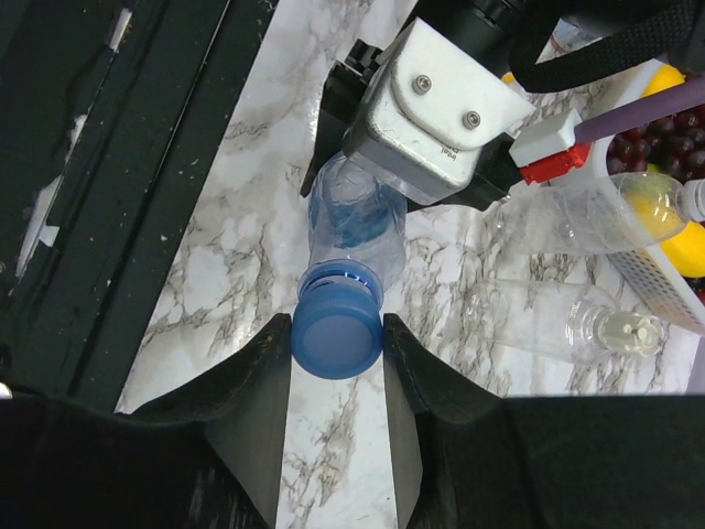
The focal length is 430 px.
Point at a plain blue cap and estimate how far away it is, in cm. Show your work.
Position in the image: (336, 330)
Opposite edges: (337, 283), (337, 378)
Size in the image = 378 - 283 = 95 px
True size ~ 3.1 cm
Depth = focal length * true size / size in the image = 430 * 3.1 / 95 = 14.0 cm
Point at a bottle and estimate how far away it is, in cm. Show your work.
Position in the image: (574, 324)
Opposite edges: (564, 361), (569, 284)
Size in the image = sqrt((569 - 564)**2 + (361 - 284)**2) = 77 px
True size ~ 6.5 cm
Depth = focal length * true size / size in the image = 430 * 6.5 / 77 = 36.3 cm
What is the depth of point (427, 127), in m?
0.136
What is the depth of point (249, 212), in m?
0.388
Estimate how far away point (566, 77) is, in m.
0.166
